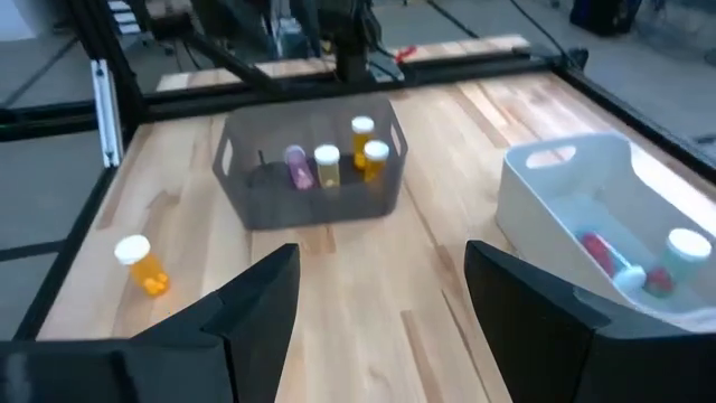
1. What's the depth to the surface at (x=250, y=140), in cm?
45.5 centimeters
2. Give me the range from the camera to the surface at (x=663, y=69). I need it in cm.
243.1 centimeters
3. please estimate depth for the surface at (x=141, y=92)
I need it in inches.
22.5 inches
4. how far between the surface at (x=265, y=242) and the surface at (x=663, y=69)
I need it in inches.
122.7 inches
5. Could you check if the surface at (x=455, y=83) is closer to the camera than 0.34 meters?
No
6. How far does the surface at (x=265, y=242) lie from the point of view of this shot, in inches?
15.2 inches
